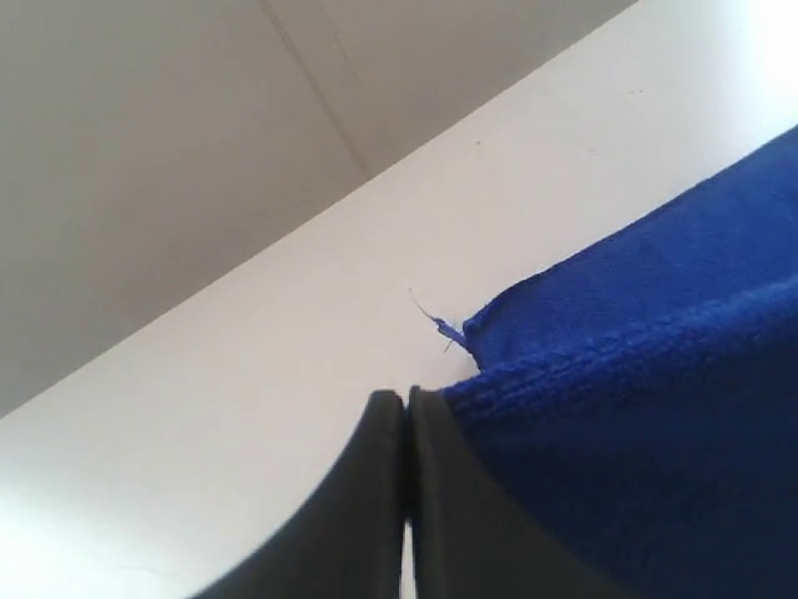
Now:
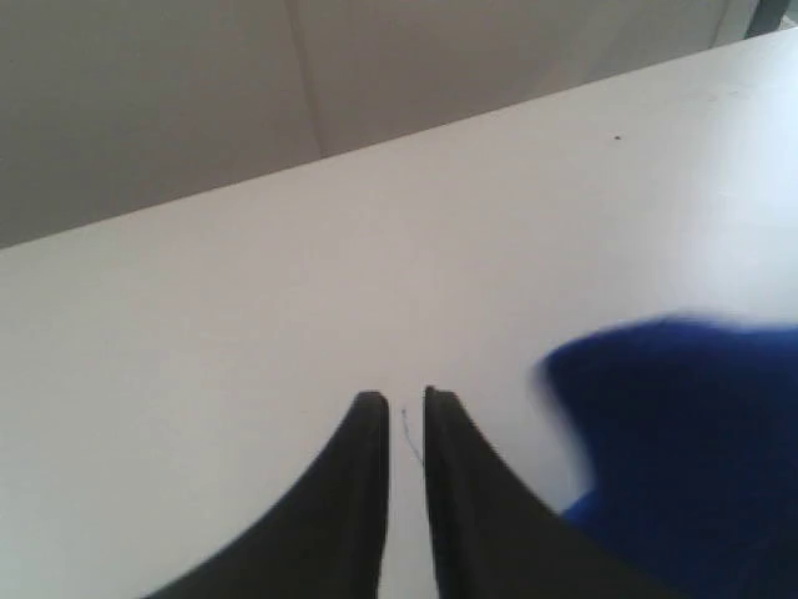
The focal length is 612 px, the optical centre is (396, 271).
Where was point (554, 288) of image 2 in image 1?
[444, 213]
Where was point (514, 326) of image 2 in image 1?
[425, 237]
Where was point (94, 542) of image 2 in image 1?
[261, 373]
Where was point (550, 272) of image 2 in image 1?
[442, 207]
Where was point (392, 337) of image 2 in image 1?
[370, 260]
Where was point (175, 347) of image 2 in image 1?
[277, 295]
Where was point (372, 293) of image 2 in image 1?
[360, 244]
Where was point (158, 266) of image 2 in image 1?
[263, 265]
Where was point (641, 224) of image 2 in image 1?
[487, 167]
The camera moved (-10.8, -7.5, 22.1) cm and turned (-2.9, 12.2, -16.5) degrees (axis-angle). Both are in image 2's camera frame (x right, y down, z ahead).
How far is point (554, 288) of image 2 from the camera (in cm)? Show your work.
Same point in image 1: (444, 213)
Lens distortion: small
Without the rotation = (444, 213) rotated by (2.9, -12.2, 16.5) degrees = (334, 179)
Parallax in x = 334 - 554 = -220 px
Pixels from centre = 334 - 396 = -62 px
Depth = (focal length · move right - pixels from centre · move ahead) / parallax = (612 · (-10.8) - (-62) · 22.1) / (-220) = (-6609.6 - (-1370.2)) / (-220) = -5239.4 / (-220) = 23.8 cm
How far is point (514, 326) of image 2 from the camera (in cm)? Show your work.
Same point in image 1: (425, 237)
Lens distortion: small
Without the rotation = (425, 237) rotated by (2.9, -12.2, 16.5) degrees = (309, 197)
Parallax in x = 309 - 514 = -205 px
Pixels from centre = 309 - 396 = -87 px
Depth = (focal length · move right - pixels from centre · move ahead) / parallax = (612 · (-10.8) - (-87) · 22.1) / (-205) = (-6609.6 - (-1922.7)) / (-205) = -4686.9 / (-205) = 22.9 cm
